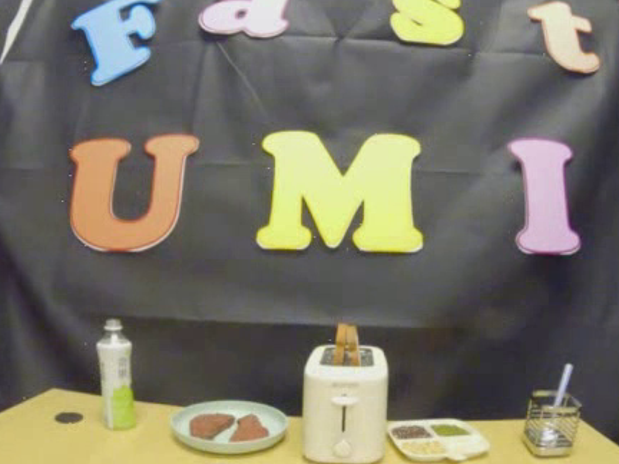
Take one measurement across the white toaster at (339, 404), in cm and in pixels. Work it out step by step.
Actual size ≈ 11.9 cm
Edge pixels: (303, 404), (386, 404)
Apparent size = 386 - 303 = 83 px
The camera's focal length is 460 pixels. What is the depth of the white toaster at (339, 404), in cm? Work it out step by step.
Distance = focal length · actual size / apparent size = 460 · 11.9 / 83 = 66.0 cm
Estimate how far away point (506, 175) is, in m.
0.903
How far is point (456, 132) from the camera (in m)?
0.919
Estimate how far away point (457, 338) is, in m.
0.909
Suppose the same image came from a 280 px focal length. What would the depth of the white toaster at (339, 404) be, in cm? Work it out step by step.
Distance = focal length · actual size / apparent size = 280 · 11.9 / 83 = 40.1 cm
